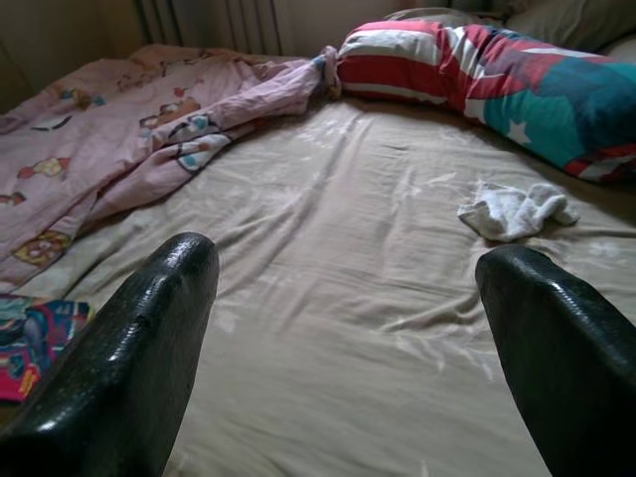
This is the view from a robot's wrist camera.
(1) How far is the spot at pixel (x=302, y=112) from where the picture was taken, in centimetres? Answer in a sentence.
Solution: Measured from the camera, the spot at pixel (x=302, y=112) is 106.8cm away.
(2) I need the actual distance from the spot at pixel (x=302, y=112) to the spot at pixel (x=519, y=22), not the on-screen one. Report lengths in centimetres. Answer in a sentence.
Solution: The vector from the spot at pixel (x=302, y=112) to the spot at pixel (x=519, y=22) has a length of 64.7cm.
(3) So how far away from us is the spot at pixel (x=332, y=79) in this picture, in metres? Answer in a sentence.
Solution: The spot at pixel (x=332, y=79) has a depth from the camera of 1.130m.
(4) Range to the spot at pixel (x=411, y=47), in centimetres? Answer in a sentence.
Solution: From where the picture was taken, the spot at pixel (x=411, y=47) is about 98.6cm away.
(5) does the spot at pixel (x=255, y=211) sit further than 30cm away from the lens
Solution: Yes.
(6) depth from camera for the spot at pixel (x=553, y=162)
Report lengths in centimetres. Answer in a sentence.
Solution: In camera coordinates, the spot at pixel (x=553, y=162) has a depth of 76.7cm.
